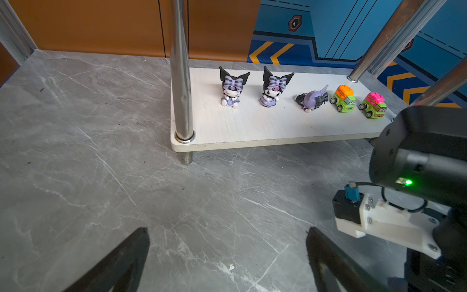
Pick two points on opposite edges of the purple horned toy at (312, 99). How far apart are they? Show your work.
Real size ≈ 3.2 cm
Endpoints: (310, 91), (316, 108)
Size in pixels = sqrt((316 - 310)^2 + (108 - 91)^2) = 18 px
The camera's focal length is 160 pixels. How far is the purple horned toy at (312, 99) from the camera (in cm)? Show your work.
Distance = focal length * real size / size in pixels = 160 * 3.2 / 18 = 28.4 cm
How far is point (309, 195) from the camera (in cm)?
29.7
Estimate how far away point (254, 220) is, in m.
0.255
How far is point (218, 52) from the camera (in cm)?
54.9
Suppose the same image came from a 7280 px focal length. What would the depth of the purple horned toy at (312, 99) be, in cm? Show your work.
Distance = focal length * real size / size in pixels = 7280 * 3.2 / 18 = 1294.2 cm
